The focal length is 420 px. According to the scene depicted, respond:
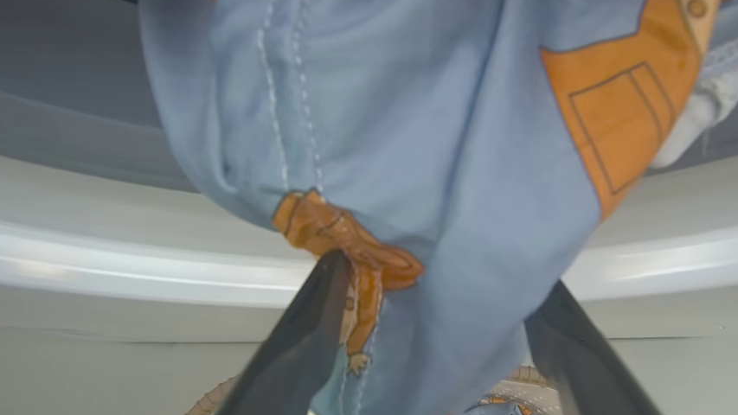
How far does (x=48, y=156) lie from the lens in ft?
0.358

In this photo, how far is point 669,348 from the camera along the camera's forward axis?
1.259ft

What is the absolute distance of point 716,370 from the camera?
1.237ft

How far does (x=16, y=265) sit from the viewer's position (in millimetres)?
163

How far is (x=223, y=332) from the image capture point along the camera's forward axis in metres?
0.314

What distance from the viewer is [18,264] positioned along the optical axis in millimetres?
163

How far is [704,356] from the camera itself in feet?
1.251

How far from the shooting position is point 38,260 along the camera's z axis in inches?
6.42

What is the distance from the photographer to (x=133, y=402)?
341 mm
